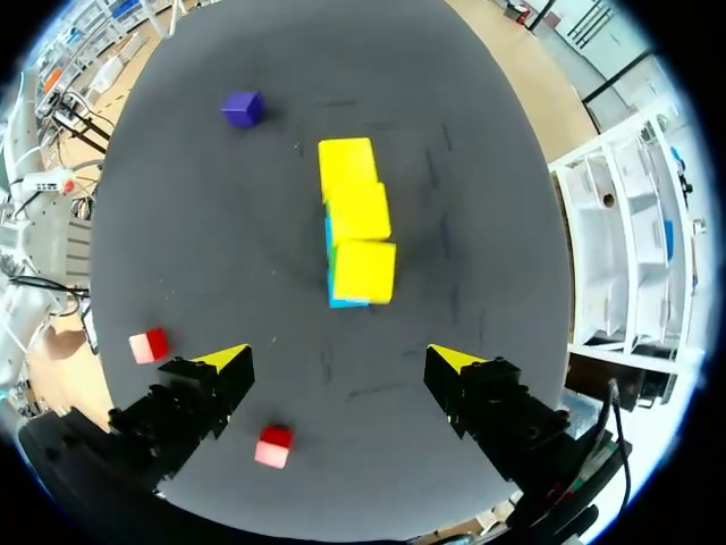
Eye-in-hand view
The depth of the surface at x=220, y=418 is 65 mm.
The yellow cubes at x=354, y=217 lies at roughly 126 mm from the camera.
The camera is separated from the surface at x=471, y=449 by 209 mm.
